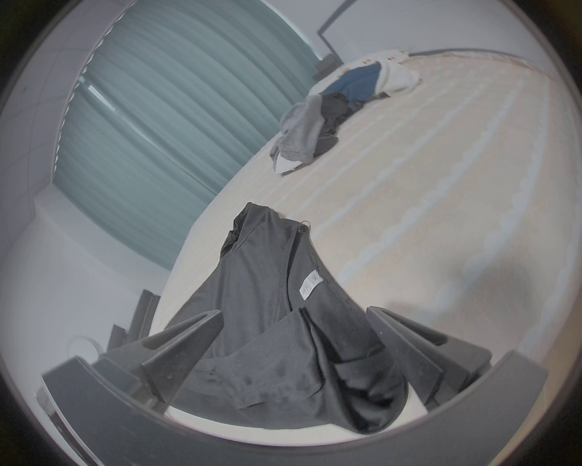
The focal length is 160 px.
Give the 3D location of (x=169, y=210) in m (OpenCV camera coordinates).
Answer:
(-1.488, -0.273, 1.626)

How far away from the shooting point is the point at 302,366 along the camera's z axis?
0.394ft

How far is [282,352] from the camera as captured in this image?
5.60 inches

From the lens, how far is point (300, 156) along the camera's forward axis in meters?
0.335

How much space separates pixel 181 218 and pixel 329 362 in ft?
7.085

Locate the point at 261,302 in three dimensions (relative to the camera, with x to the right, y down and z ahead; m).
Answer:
(-0.041, 0.097, 0.206)

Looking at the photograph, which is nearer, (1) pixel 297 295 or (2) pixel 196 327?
(2) pixel 196 327

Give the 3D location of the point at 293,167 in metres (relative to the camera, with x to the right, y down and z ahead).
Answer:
(0.006, -0.162, 0.376)

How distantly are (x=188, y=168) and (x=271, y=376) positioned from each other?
1835 mm

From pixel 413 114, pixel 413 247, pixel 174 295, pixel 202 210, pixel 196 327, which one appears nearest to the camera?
pixel 196 327

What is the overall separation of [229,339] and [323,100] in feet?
1.815

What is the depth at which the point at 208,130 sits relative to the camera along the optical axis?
4.011 ft

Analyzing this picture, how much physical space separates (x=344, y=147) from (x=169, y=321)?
2.506 feet

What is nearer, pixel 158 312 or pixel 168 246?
pixel 158 312

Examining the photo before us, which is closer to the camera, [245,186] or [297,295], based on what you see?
[297,295]

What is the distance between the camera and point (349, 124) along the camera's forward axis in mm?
346

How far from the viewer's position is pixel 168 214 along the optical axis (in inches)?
65.27

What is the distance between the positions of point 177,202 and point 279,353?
2020 mm

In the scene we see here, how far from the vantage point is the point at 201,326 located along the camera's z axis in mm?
68

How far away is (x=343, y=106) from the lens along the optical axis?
0.347 m

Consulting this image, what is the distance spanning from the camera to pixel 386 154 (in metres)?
0.202

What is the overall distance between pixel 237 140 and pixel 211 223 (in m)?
1.025

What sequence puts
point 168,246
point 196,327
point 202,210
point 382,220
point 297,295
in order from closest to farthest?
point 196,327 → point 382,220 → point 297,295 → point 202,210 → point 168,246
